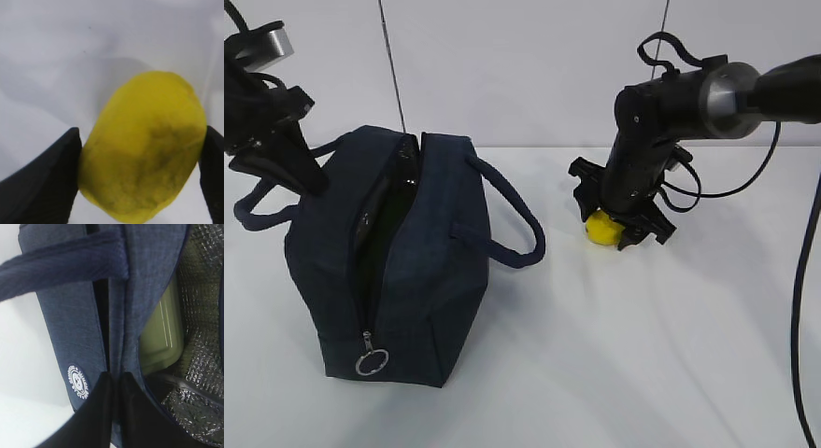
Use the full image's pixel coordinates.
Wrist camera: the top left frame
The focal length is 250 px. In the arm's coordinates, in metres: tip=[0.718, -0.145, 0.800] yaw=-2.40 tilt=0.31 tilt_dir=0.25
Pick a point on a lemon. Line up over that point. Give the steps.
Lemon: at (143, 144)
Where the gripper would land: (139, 144)
Gap right in the image ≈ 0.009 m
Gap up in the image ≈ 0.012 m
Image right, in the arm's axes = (cos(yaw), sin(yaw)) = (cos(-2.40), sin(-2.40)) = (-0.737, -0.675)
Image up, in the arm's axes = (-sin(yaw), cos(yaw)) = (0.675, -0.737)
Move = gap right * image right + gap up * image up = 0.009 * (-0.737, -0.675) + 0.012 * (0.675, -0.737) = (0.001, -0.015) m
Goal = tip + move = (0.718, -0.145) + (0.001, -0.015) = (0.719, -0.160) m
Length of the move = sqrt(0.001^2 + (-0.015)^2) = 0.015 m
Lined up to begin with (within 0.02 m)? 0.015 < 0.02, so yes
